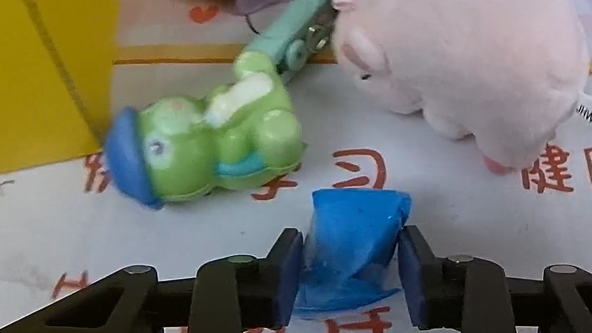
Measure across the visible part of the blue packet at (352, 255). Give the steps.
Actual size ~ 4.0 cm
Edge pixels: (343, 311), (363, 189)
Size in pixels = sqrt((363 - 343)**2 + (311 - 189)**2) = 124 px
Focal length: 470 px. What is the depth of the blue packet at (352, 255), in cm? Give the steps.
Depth = focal length * actual size / size in pixels = 470 * 4.0 / 124 = 15.2 cm
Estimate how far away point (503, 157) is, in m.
0.189
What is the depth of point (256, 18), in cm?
25.8
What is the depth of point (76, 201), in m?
0.181
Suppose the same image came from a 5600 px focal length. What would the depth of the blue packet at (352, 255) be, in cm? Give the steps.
Depth = focal length * actual size / size in pixels = 5600 * 4.0 / 124 = 180.6 cm
